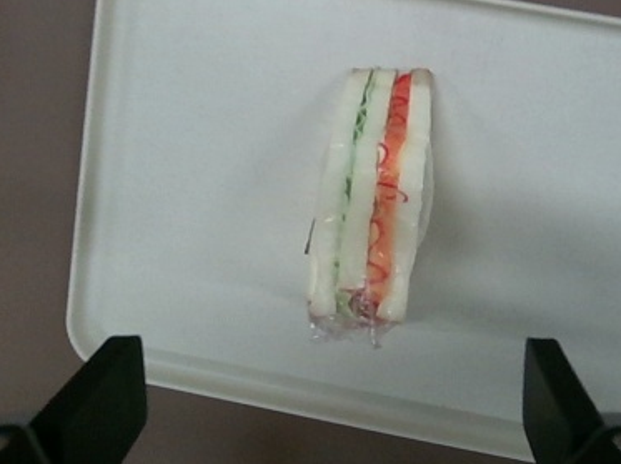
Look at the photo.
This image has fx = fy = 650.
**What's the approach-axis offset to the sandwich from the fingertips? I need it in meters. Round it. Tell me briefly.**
About 0.14 m.

